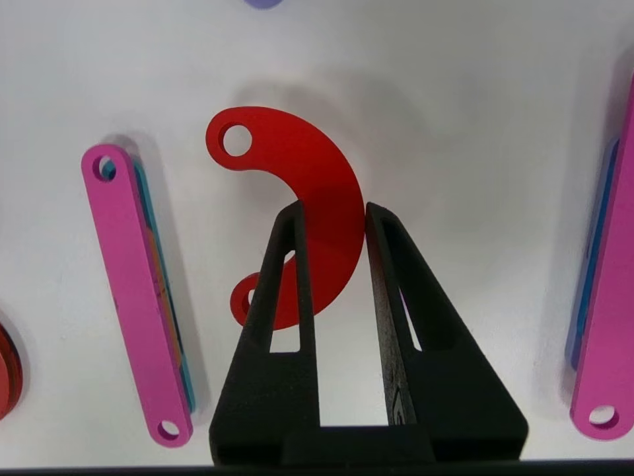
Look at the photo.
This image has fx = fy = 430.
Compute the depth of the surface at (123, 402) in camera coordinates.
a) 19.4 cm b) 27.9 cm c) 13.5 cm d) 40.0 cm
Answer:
a)
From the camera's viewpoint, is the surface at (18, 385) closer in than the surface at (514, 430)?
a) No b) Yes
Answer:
a)
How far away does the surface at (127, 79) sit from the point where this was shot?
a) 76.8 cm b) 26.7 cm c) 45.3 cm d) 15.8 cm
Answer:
d)
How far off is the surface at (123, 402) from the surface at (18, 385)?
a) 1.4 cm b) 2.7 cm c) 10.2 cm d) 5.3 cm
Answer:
d)
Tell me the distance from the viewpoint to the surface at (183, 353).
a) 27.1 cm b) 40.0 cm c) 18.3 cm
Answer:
c)
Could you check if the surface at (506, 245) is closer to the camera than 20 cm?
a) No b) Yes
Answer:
b)
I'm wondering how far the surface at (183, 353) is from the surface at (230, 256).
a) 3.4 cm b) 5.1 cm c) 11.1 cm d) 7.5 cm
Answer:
b)
